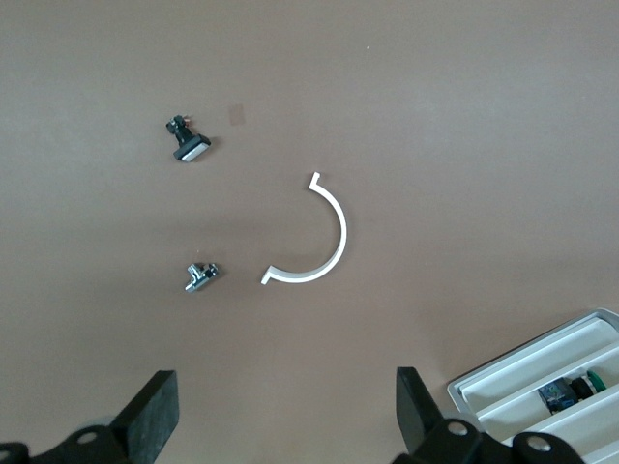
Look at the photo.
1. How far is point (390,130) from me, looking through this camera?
22.2in.
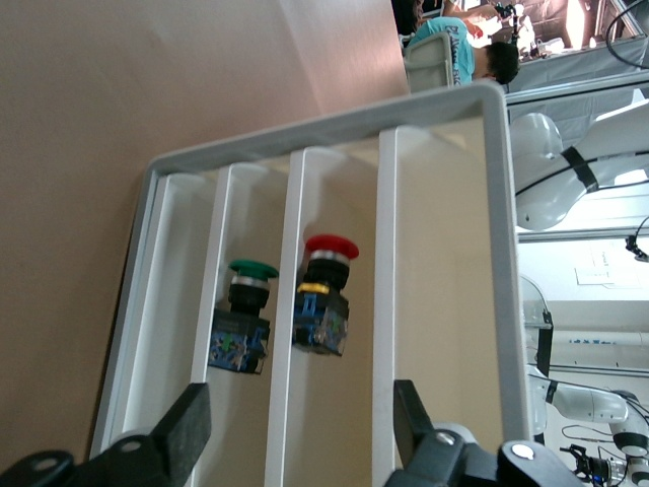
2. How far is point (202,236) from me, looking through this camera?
13.4in.
